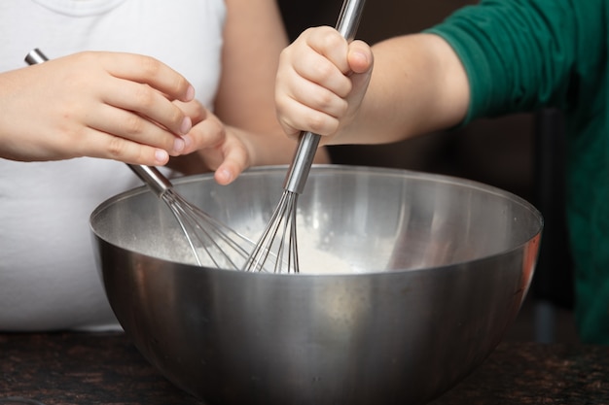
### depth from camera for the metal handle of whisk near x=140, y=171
About 29.2 inches

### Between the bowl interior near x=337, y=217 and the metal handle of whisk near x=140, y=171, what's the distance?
About 5.3 inches

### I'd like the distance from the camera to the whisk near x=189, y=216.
About 30.1 inches

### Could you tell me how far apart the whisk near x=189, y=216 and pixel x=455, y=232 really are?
About 6.5 inches

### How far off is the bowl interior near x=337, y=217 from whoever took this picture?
About 31.4 inches

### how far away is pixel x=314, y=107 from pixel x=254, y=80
About 12.1 inches

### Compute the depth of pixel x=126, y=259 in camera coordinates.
About 24.7 inches

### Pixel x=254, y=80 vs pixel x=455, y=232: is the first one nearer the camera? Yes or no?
No

